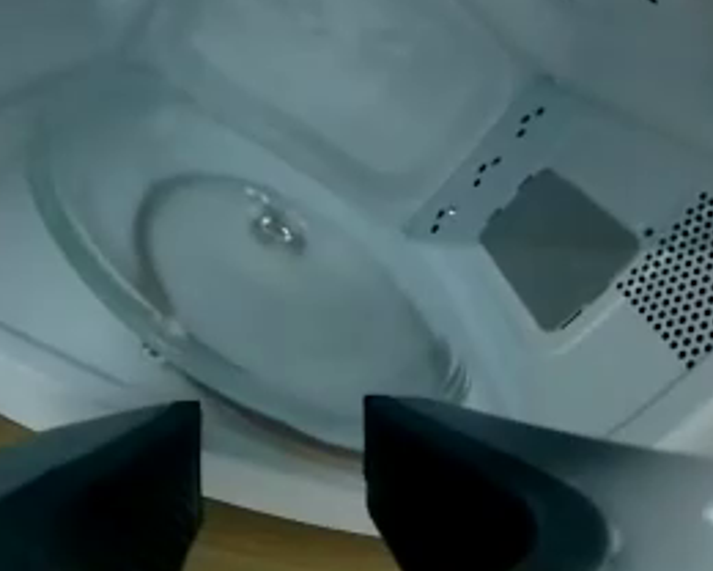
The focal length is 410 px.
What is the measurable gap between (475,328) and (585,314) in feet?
0.217

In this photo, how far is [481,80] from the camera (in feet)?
0.986

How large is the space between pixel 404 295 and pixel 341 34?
0.189 metres

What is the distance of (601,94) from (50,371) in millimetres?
322

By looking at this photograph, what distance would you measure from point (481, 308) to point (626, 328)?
0.091 meters

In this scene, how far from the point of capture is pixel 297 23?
255 mm

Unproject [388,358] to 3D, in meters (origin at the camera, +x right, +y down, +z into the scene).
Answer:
(0.014, 0.033, 0.190)

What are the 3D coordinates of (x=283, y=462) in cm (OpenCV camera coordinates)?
(-1.8, 4.8, 11.0)

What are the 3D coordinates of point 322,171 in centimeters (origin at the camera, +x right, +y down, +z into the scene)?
(-2.4, -8.5, 30.3)

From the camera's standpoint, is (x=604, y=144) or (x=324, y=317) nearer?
(x=324, y=317)

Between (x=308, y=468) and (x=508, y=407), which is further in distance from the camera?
(x=508, y=407)

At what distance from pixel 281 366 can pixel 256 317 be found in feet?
0.072

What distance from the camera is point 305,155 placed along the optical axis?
299 millimetres

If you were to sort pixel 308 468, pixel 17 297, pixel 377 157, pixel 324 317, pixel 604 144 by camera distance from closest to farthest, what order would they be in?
pixel 17 297
pixel 308 468
pixel 324 317
pixel 604 144
pixel 377 157

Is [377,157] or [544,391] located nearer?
[544,391]

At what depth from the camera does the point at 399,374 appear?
18.4cm

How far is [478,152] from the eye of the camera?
1.086 feet

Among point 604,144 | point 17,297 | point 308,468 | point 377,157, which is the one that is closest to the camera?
point 17,297

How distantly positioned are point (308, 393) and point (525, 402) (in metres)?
0.134

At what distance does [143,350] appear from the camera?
0.335 ft

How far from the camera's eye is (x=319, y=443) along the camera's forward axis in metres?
0.122

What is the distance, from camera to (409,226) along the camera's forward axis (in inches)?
13.46

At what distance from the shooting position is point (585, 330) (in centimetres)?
21.3
